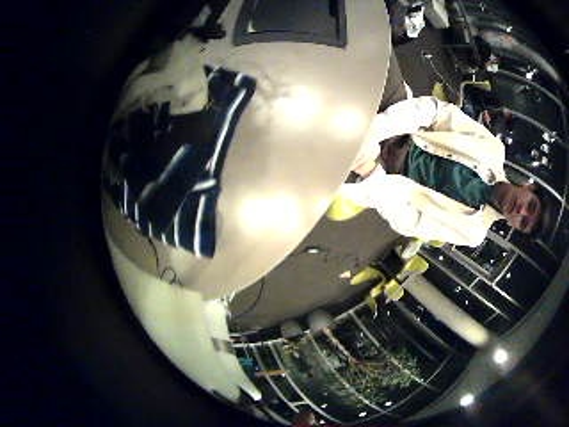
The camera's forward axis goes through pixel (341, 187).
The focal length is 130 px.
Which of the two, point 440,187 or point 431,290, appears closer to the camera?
point 440,187

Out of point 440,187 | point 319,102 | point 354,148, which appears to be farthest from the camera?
point 440,187

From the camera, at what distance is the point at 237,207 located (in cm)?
13.3

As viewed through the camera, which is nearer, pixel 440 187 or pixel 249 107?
pixel 249 107

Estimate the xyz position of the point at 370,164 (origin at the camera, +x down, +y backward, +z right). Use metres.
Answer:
(-0.069, -0.387, 0.088)

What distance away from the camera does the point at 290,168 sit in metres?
0.154

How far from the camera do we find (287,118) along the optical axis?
12.9cm

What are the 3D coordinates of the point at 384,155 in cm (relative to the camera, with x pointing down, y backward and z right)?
(-12.3, -48.8, 16.7)

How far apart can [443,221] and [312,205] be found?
47.3 cm

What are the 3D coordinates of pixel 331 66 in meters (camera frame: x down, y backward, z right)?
(-0.147, -0.126, -0.012)

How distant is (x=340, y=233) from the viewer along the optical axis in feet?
4.757

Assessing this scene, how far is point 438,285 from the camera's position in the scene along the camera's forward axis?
2.796 metres

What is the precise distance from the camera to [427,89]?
51.32 inches

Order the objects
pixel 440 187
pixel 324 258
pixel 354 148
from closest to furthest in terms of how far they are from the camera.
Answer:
pixel 354 148
pixel 440 187
pixel 324 258

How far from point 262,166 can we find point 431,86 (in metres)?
2.246

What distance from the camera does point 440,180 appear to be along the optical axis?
1.374 feet

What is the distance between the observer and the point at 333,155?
0.179 metres

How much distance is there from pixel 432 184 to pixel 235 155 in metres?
0.560

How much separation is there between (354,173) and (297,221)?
282 mm

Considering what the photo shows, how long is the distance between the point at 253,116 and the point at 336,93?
0.333 feet

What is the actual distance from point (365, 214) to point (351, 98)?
1.482 m

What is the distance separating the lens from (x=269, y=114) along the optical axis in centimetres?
11.7

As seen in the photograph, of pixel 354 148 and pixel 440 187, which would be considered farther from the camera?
pixel 440 187
